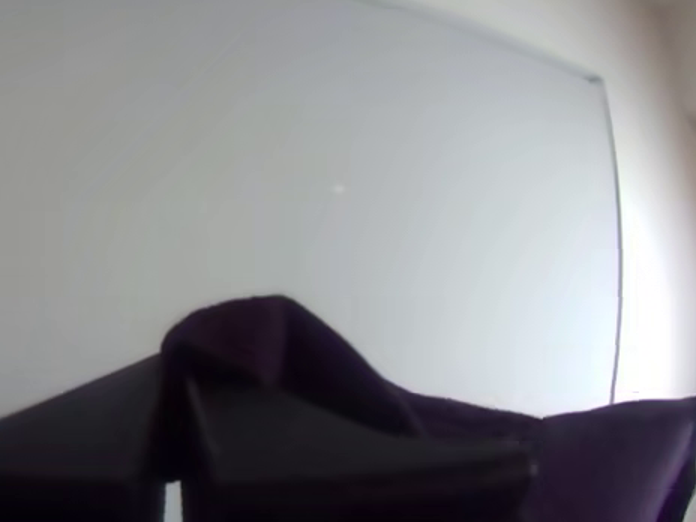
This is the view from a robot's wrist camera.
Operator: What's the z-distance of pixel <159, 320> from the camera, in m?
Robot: 0.657 metres.
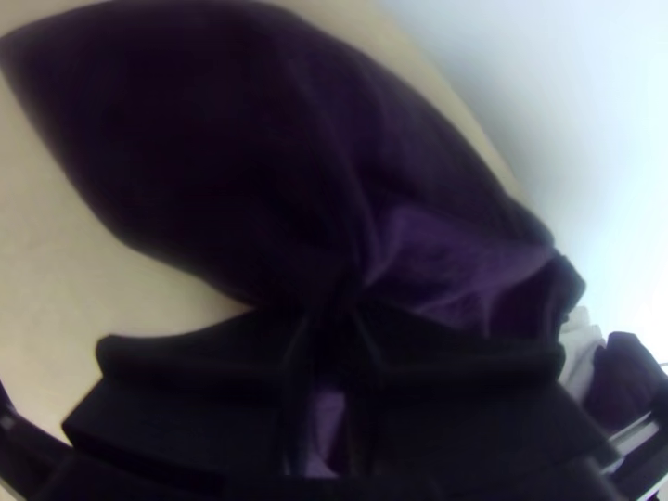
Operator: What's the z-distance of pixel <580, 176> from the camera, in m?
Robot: 0.347 metres.
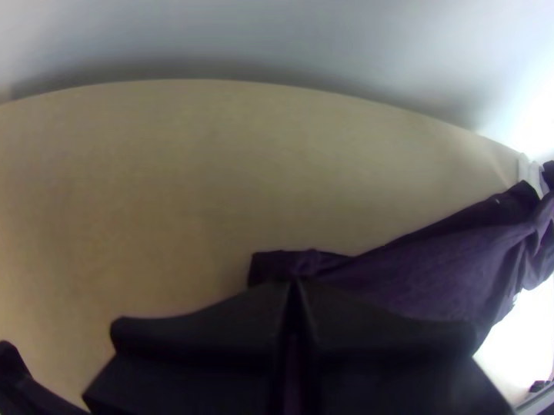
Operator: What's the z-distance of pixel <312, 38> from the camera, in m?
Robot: 0.322 metres.
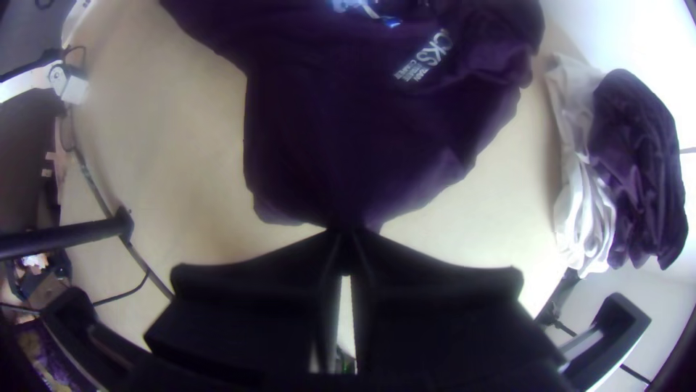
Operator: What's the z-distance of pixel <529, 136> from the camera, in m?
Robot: 0.272 metres.
